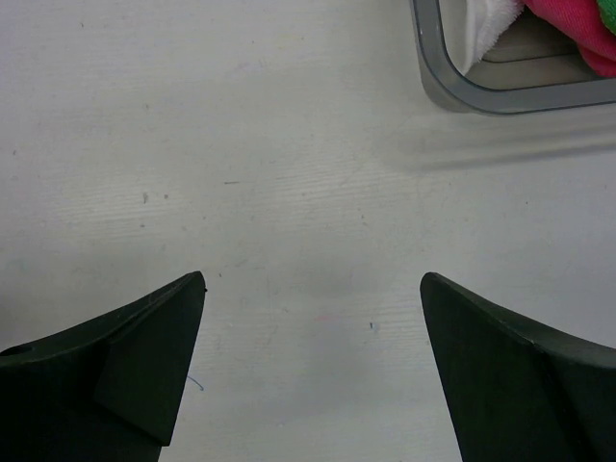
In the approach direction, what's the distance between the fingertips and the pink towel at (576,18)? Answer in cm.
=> Approx. 15.7 cm
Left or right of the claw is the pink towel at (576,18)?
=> Right
